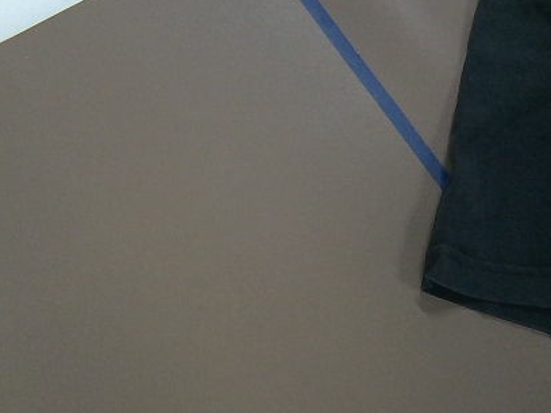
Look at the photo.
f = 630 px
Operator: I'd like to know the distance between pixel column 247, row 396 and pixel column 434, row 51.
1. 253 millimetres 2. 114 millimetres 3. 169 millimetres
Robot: 1
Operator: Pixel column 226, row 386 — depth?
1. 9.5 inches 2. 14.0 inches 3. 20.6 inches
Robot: 2
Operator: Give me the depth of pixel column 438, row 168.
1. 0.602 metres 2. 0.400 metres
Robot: 2
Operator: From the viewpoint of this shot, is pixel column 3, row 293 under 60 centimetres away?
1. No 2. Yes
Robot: 2
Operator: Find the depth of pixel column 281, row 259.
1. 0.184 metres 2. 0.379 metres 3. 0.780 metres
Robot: 2
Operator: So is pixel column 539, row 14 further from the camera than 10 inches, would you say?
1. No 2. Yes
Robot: 2
